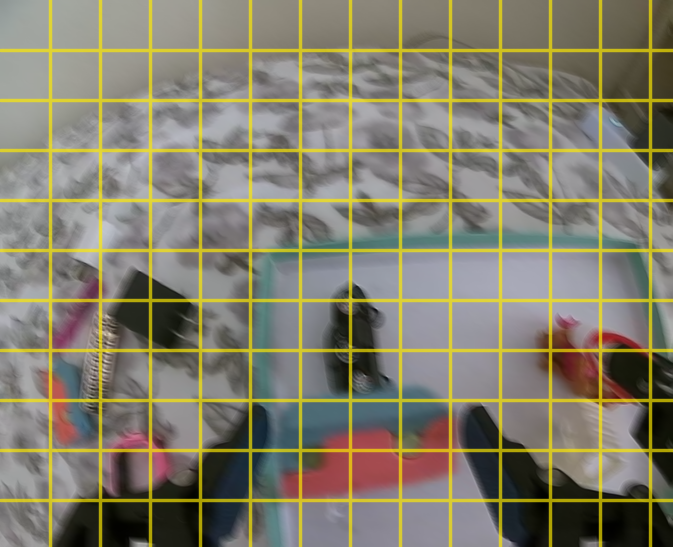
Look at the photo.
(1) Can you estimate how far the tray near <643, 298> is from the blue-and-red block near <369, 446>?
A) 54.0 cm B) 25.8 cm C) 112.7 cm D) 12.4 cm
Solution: B
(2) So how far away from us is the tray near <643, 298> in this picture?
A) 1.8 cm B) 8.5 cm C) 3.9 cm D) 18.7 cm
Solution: D
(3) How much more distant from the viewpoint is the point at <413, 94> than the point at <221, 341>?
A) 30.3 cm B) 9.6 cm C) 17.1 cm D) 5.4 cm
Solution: B
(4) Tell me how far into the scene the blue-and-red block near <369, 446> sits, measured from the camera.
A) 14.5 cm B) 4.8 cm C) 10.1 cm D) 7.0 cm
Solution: C
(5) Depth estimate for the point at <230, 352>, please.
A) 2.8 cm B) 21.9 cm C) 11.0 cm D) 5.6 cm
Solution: B
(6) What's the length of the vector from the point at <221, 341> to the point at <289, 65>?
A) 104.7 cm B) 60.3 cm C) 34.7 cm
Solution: C
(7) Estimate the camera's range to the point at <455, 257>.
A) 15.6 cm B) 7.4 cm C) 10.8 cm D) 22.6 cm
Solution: D
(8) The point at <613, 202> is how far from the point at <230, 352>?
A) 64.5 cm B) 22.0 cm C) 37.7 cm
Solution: C
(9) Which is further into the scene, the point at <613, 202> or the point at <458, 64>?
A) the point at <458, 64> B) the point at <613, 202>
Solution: A
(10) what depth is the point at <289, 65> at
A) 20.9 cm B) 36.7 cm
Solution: B
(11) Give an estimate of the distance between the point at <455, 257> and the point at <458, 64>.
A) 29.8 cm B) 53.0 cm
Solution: A
